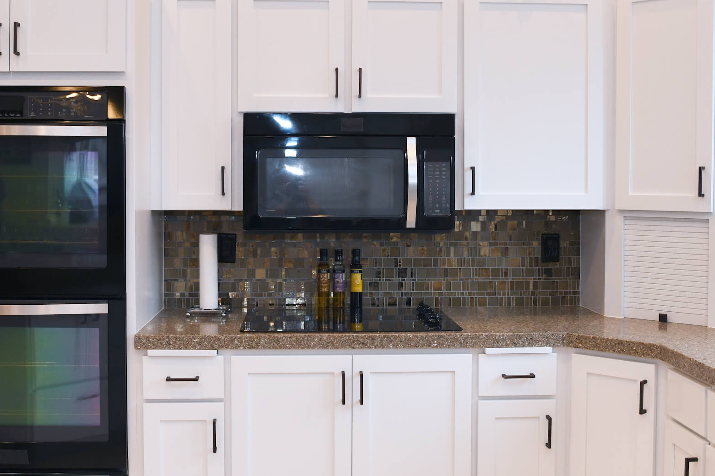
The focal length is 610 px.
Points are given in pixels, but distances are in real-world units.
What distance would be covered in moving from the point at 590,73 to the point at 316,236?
1.21 meters

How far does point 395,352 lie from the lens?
202cm

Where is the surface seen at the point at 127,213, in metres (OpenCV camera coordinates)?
(-0.75, -0.08, 1.98)

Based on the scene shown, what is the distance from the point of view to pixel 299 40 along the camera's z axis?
2.18 metres

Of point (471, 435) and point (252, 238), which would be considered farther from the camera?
point (252, 238)

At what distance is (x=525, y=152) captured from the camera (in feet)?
7.40

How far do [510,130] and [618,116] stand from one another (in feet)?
1.30

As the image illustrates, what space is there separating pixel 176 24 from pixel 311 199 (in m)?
0.79

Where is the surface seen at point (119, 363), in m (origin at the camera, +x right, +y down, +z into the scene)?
(-0.77, 0.40, 1.98)

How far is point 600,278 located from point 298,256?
119 centimetres

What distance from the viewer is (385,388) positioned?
6.66ft

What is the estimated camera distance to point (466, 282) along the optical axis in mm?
2553

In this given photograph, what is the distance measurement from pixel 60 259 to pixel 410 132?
1256 mm

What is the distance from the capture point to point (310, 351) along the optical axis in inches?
79.4

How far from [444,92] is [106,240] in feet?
4.17

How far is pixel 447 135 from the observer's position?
220cm

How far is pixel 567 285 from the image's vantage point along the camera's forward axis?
258cm

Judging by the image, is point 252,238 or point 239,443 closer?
point 239,443

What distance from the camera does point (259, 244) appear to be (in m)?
2.51

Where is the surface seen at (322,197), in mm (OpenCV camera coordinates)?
(-128, -145, 2205)
